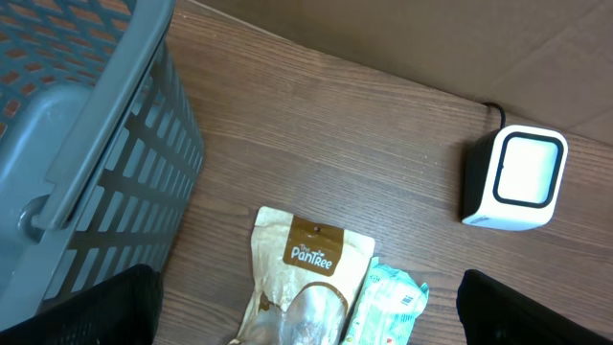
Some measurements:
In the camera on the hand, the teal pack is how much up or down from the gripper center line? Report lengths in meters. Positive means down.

0.229

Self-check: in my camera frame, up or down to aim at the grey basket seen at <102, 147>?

up

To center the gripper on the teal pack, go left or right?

right

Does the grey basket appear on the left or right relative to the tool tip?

left

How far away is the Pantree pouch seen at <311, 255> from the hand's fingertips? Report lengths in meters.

0.280

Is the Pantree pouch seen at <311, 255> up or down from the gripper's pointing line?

down

